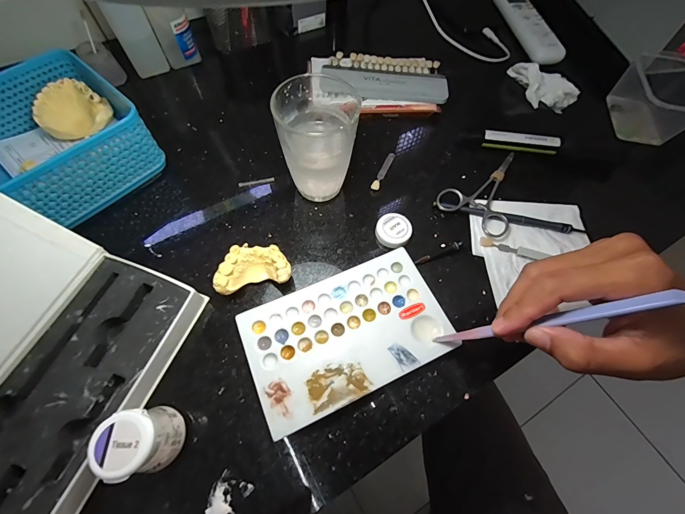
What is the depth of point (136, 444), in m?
0.176
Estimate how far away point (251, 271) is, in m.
0.243
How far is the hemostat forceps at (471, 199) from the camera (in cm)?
31.5
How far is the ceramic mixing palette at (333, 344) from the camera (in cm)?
24.6
